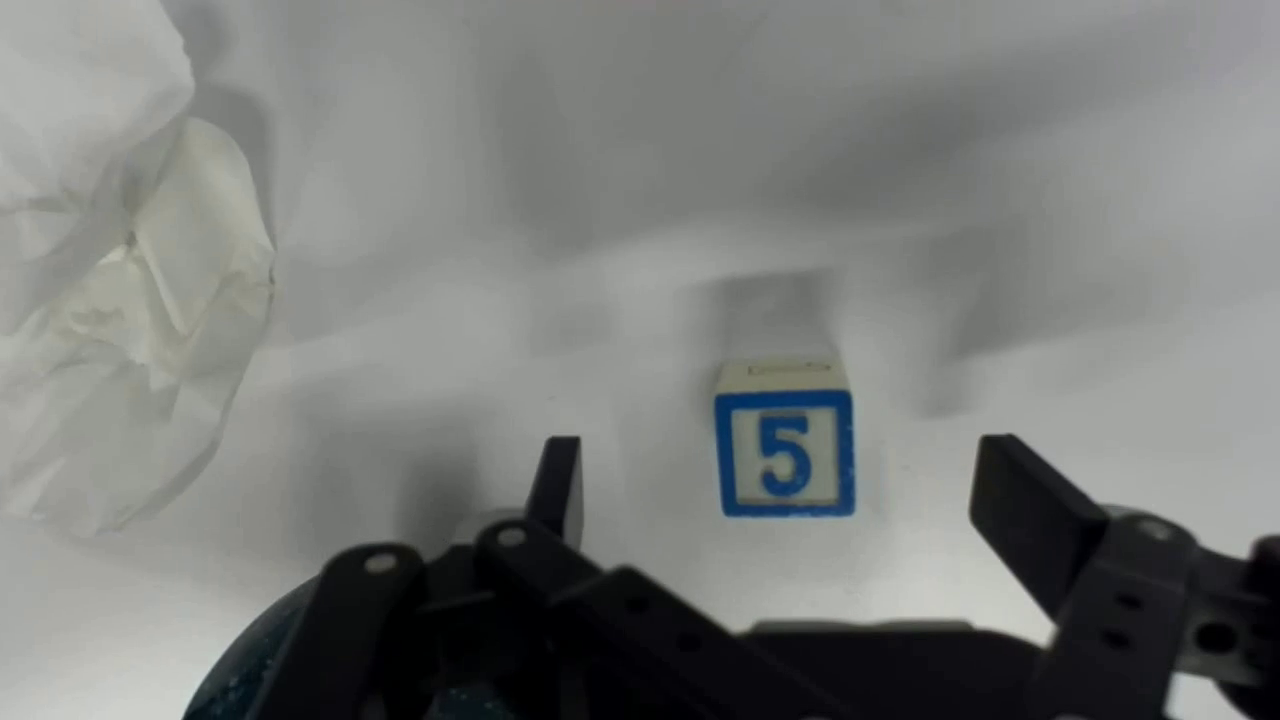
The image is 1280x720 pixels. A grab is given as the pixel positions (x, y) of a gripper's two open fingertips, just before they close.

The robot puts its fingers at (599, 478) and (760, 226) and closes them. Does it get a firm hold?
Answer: No

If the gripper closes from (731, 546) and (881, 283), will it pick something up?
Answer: Yes

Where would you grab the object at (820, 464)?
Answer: [[682, 417], [895, 417]]

